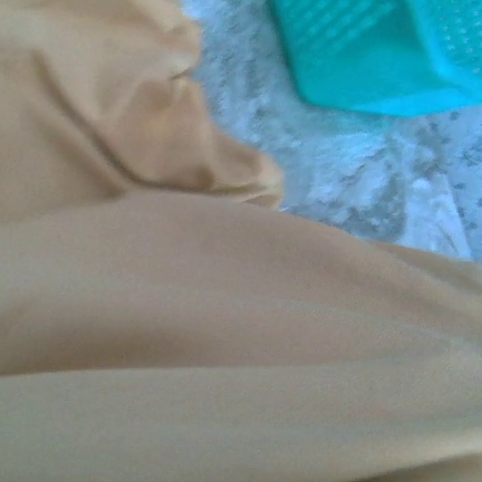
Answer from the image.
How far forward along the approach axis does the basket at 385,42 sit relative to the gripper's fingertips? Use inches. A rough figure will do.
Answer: 9in or so.
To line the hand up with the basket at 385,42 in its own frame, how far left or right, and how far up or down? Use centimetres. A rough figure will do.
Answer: It's 9cm right and 7cm up.
